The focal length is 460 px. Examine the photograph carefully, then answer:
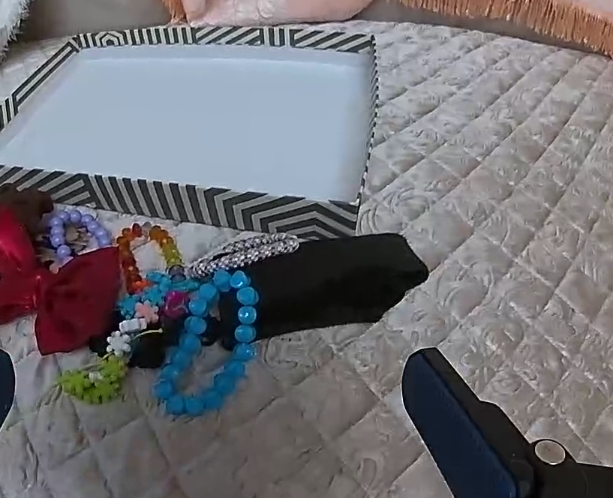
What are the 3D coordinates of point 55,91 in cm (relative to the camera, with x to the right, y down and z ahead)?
(-26.0, -16.9, 41.7)

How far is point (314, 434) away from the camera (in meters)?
0.21

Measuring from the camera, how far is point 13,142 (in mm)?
363

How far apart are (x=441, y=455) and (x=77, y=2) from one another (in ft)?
2.28

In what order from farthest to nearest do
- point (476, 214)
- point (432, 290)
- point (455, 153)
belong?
point (455, 153) → point (476, 214) → point (432, 290)

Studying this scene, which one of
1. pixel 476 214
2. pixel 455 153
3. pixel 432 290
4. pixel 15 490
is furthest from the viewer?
pixel 455 153

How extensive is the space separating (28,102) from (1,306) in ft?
0.84

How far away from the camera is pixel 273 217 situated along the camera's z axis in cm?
27.9

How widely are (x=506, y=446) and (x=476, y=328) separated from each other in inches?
7.23

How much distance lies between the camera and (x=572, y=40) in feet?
1.62

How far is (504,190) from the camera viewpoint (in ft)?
1.07

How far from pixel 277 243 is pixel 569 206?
233 mm

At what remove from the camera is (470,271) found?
0.28 meters

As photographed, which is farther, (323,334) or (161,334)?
(323,334)

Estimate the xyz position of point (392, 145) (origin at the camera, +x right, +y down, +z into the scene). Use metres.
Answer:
(0.070, -0.080, 0.358)

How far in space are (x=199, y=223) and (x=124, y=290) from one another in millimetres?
69

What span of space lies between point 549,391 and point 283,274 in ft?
0.53

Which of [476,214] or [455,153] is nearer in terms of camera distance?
[476,214]

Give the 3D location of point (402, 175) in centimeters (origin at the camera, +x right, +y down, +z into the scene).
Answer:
(7.2, -5.3, 33.5)

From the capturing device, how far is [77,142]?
35.8 cm

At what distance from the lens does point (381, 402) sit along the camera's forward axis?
0.726 feet

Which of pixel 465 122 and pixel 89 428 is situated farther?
pixel 465 122

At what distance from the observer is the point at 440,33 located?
494mm
